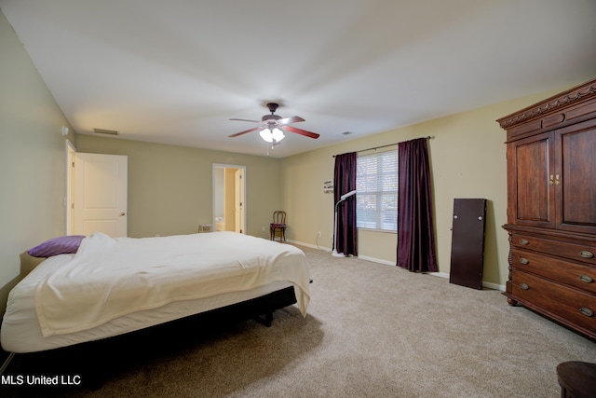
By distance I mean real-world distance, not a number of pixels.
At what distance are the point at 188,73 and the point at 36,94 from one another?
1463mm

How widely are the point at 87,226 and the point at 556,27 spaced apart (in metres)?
6.55

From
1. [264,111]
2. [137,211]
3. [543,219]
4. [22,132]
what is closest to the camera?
[22,132]

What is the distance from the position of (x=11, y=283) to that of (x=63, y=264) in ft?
1.05

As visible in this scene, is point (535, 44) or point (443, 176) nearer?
point (535, 44)

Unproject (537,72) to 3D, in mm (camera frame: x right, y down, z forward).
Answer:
(2422, -1279, 2451)

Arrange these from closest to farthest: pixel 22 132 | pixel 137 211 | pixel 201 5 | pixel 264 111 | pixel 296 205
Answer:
1. pixel 201 5
2. pixel 22 132
3. pixel 264 111
4. pixel 137 211
5. pixel 296 205

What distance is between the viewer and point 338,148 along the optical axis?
5504mm

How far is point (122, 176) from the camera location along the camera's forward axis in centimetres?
469

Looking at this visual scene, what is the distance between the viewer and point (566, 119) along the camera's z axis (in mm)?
2195

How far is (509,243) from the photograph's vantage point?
9.62 feet

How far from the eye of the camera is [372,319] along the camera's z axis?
247cm

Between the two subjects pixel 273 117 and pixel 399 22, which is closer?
pixel 399 22

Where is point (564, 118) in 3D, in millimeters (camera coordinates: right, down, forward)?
(2430, -730, 2211)

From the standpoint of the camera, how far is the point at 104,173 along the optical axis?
4.54 metres

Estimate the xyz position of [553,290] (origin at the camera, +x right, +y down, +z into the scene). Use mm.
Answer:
(2403, 858, 2281)

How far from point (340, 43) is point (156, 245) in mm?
2810

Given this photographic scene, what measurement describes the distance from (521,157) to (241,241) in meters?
3.30

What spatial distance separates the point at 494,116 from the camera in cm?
327

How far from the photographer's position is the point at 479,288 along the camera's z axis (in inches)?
128

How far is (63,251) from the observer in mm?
2236

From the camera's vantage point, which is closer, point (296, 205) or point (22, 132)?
point (22, 132)

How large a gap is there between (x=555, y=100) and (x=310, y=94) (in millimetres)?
2361
